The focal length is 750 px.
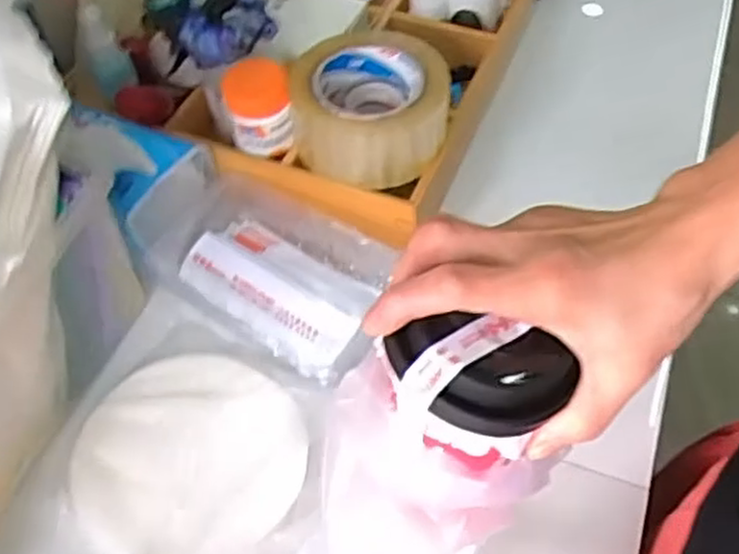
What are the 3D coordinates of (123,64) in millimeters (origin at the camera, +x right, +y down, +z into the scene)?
(-192, -166, 585)

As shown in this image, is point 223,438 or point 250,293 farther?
point 250,293

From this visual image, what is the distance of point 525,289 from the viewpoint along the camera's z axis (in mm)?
297

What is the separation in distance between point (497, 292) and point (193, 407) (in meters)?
0.284

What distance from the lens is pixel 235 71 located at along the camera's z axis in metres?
0.546

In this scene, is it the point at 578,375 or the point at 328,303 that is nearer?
the point at 578,375

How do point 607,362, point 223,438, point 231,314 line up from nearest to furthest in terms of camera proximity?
point 607,362
point 223,438
point 231,314

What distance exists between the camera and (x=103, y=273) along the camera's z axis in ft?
1.714

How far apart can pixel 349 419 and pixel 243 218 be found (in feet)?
1.003

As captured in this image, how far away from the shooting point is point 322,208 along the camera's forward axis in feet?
1.913

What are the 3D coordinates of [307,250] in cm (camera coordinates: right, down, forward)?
(-5.0, -2.2, 59.7)

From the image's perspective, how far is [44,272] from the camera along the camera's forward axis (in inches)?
17.34

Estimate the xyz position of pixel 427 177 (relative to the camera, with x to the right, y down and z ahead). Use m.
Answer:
(0.044, -0.076, 0.566)

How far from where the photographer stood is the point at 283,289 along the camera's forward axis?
54.6 cm

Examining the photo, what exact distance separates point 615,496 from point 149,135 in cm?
41.6

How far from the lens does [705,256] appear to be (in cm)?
30.2

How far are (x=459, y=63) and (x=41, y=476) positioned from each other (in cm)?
48.3

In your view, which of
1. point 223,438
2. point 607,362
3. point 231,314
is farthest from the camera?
point 231,314

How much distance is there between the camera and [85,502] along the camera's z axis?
47.7cm

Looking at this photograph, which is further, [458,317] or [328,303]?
[328,303]

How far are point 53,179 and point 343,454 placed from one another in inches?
9.24

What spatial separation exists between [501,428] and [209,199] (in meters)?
0.360

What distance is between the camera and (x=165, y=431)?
1.626 feet
